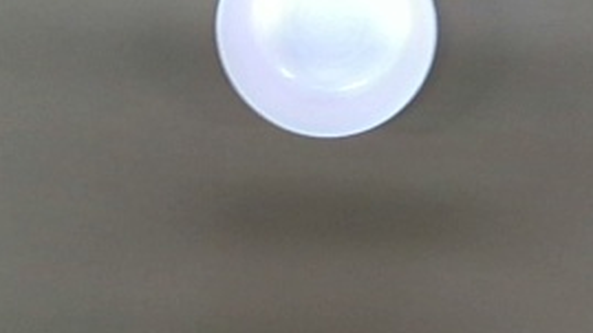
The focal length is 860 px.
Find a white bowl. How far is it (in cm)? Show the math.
Location: (322, 27)
Edges: (217, 28), (435, 28)
Apparent span = 435 − 217 = 218 px
Physical span ≈ 12.9 cm
Depth = focal length × physical span / apparent span = 860 × 12.9 / 218 = 50.9 cm
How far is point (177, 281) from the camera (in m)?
0.564
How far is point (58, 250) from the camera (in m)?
0.556
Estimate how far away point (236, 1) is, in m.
0.502
